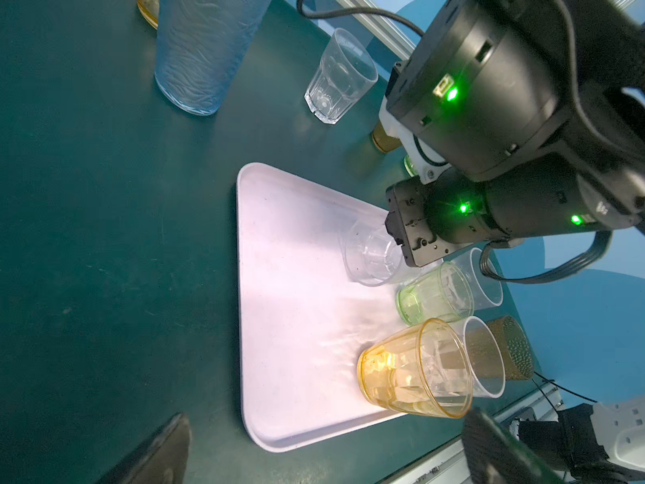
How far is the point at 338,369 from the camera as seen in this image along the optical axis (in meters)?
0.272

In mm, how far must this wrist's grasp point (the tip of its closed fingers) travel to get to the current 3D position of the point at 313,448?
176

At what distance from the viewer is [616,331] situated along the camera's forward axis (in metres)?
0.557

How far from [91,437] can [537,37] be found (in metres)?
0.303

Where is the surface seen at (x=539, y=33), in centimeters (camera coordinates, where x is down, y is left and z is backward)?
(-8.4, -9.5, -12.4)

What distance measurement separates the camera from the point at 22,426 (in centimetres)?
14.1

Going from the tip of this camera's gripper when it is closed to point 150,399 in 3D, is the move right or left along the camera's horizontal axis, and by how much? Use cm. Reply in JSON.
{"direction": "left", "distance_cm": 11.7}

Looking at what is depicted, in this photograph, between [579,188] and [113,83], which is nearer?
[579,188]

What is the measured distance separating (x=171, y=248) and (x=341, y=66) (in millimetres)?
313

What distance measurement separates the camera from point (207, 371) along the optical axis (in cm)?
20.3

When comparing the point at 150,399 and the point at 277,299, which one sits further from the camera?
the point at 277,299

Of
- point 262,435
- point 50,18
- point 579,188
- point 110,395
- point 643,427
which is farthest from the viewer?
point 643,427

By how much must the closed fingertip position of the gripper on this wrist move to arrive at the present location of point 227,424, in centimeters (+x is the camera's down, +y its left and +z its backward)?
(7.1, 7.3, -10.6)

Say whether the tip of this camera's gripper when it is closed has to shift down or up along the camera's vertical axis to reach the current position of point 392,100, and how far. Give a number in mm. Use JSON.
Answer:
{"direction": "up", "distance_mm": 129}

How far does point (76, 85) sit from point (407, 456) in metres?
0.454

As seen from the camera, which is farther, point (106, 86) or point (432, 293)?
point (432, 293)

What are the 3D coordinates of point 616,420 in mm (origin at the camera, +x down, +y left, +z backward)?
(206, -367, -314)

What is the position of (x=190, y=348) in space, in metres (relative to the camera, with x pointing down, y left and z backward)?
(0.076, 0.101, -0.202)

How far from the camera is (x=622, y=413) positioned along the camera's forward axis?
0.310m

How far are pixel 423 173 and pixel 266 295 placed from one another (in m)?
0.172

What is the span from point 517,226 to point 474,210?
0.029 m

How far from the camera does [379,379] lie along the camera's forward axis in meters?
0.257

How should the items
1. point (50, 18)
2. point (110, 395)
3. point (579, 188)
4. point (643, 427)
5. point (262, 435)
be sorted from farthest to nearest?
point (643, 427) > point (50, 18) > point (262, 435) > point (110, 395) > point (579, 188)

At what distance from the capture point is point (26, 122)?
20.3 centimetres

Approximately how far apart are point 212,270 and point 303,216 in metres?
0.127

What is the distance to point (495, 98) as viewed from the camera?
131mm

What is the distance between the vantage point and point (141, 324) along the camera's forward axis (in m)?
0.192
